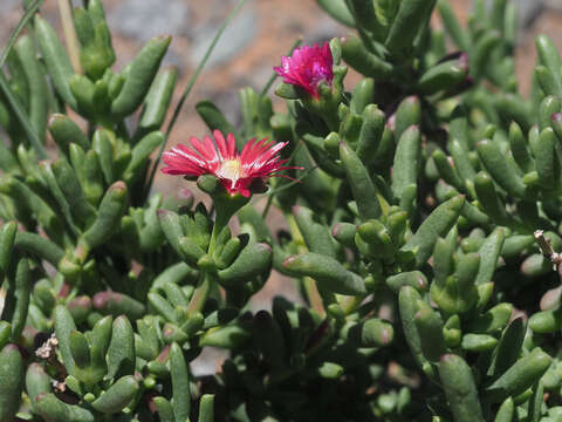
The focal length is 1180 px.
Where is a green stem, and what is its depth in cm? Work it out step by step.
Pixel: (218, 227)
Edge pixels: (192, 314), (228, 198)
Size in the image = √((228 − 192)² + (314 − 198)²) = 121 px
Physical size ≈ 3.0 cm
Distance from the camera = focal length × physical size ÷ size in the image = 1180 × 3.0 ÷ 121 = 29.3 cm
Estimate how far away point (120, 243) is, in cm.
33.9
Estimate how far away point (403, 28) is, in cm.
32.8
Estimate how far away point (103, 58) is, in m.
0.331
